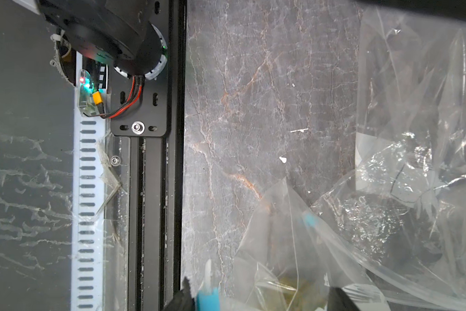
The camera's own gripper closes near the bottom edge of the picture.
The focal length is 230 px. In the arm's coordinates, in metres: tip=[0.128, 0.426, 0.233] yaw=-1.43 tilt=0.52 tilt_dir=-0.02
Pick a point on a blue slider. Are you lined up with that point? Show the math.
Blue slider: at (208, 310)
Where the gripper would land: (247, 215)
Gap right in the image ≈ -0.022 m
Gap up in the image ≈ -0.005 m
Image right, in the arm's axes = (cos(yaw), sin(yaw)) = (cos(-1.43), sin(-1.43)) = (0.140, -0.990)
Image up, in the arm's axes = (-sin(yaw), cos(yaw)) = (0.990, 0.140)
Move = gap right × image right + gap up × image up = -0.022 × (0.140, -0.990) + (-0.005) × (0.990, 0.140) = (-0.008, 0.021) m
Goal = tip + move = (0.128, 0.426) + (-0.008, 0.021) = (0.120, 0.447) m
Length of the move = √((-0.008)² + 0.021²) = 0.022 m
Lined up (within 0.02 m)? 0.022 ≥ 0.02, so no
